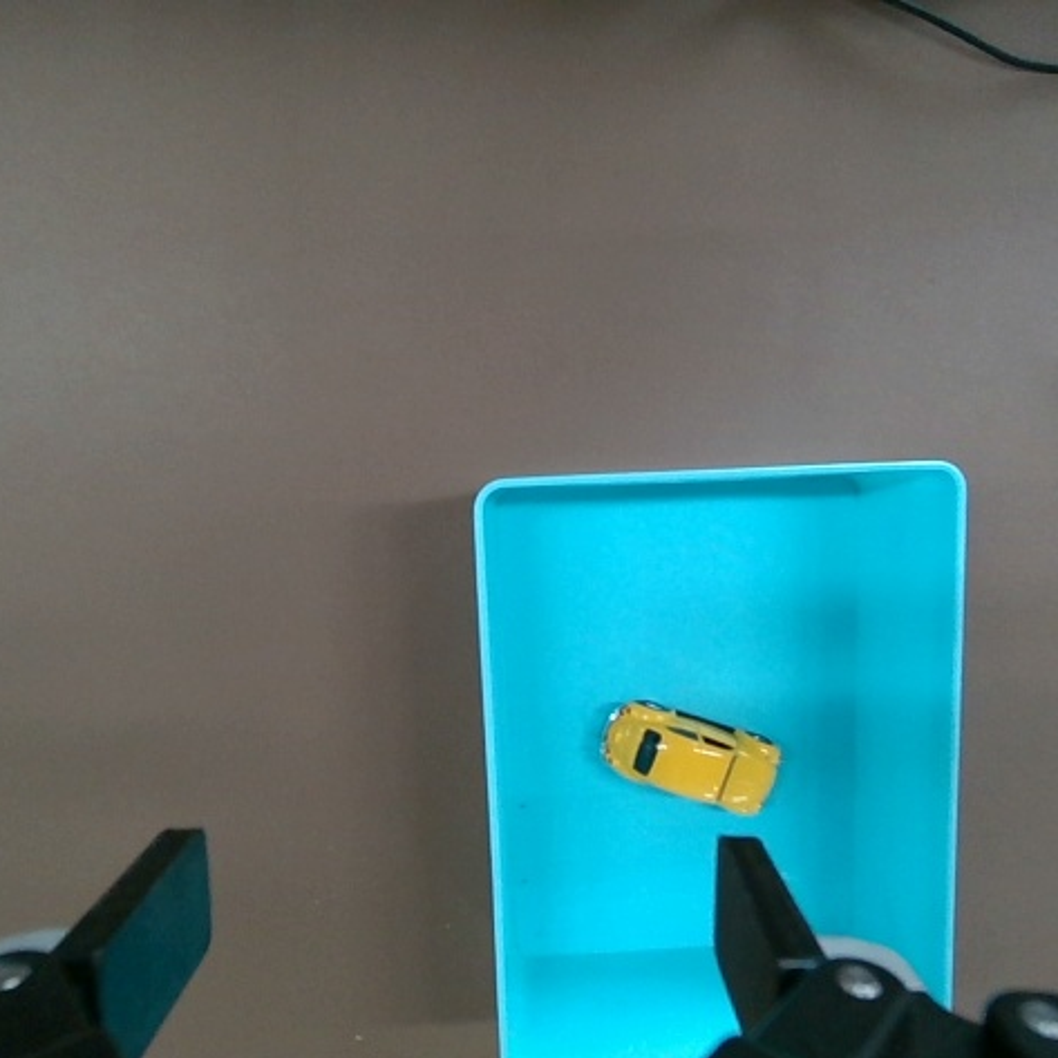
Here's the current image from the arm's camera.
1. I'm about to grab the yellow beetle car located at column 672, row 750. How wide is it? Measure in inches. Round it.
2 in
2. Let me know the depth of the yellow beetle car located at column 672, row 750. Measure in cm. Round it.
50 cm
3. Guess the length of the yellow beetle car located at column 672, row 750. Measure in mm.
103 mm
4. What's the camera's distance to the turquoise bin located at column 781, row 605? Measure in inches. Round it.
21 in
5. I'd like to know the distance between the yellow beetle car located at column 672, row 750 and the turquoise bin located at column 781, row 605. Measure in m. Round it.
0.11 m
